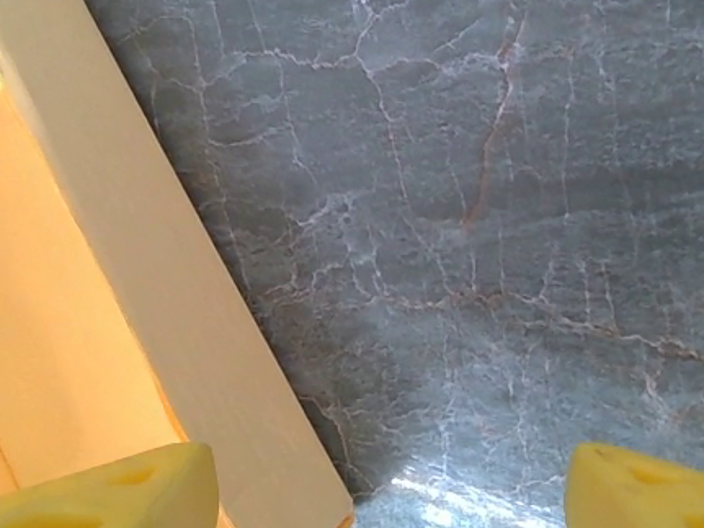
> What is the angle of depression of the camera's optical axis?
64 deg
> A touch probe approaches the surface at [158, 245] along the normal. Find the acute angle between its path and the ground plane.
3 deg
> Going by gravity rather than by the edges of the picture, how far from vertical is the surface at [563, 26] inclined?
90 deg
